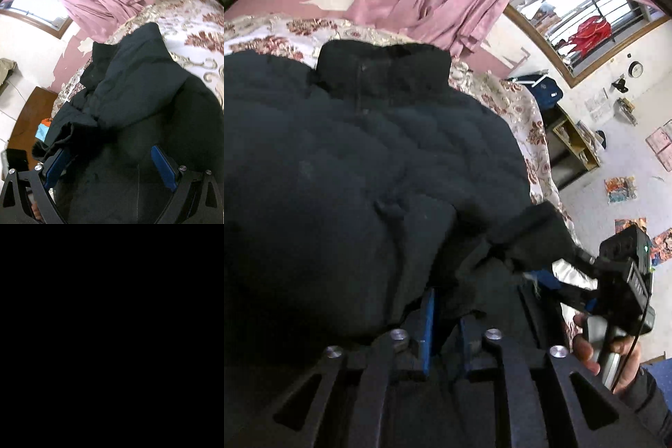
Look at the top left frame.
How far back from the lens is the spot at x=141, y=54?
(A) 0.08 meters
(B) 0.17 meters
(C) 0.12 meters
B
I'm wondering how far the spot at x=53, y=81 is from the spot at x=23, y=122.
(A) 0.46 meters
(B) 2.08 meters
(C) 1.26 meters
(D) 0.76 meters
D
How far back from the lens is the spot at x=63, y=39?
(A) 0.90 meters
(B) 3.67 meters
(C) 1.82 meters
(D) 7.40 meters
A
